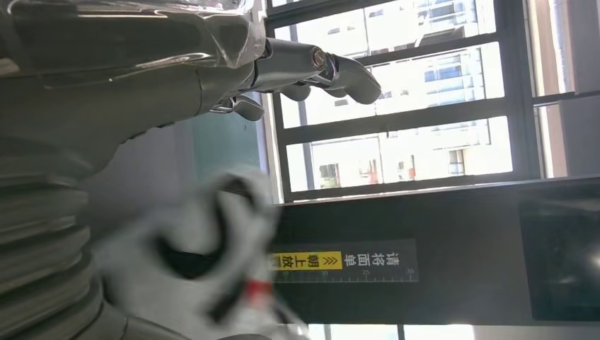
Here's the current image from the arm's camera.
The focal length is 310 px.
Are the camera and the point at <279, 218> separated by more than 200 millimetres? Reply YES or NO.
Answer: YES
